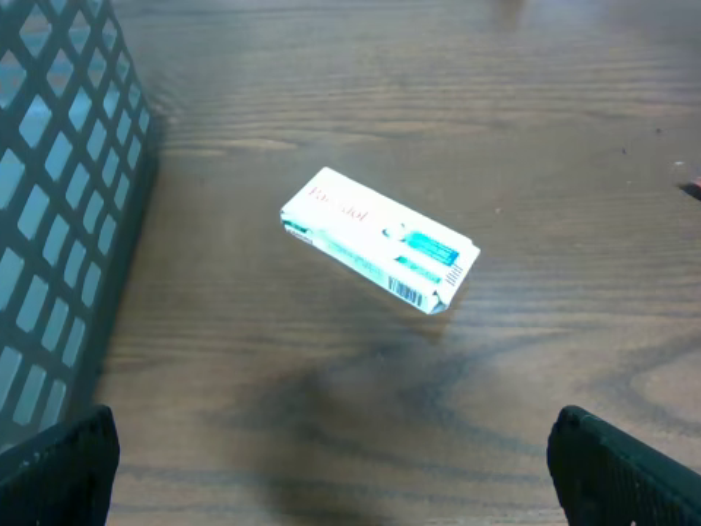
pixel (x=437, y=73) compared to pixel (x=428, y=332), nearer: pixel (x=428, y=332)
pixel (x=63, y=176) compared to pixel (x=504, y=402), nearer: pixel (x=63, y=176)
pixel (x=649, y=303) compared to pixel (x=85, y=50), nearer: pixel (x=85, y=50)
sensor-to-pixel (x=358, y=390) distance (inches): 11.1
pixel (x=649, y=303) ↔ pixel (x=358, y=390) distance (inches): 7.6
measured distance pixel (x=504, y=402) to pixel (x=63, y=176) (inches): 10.6
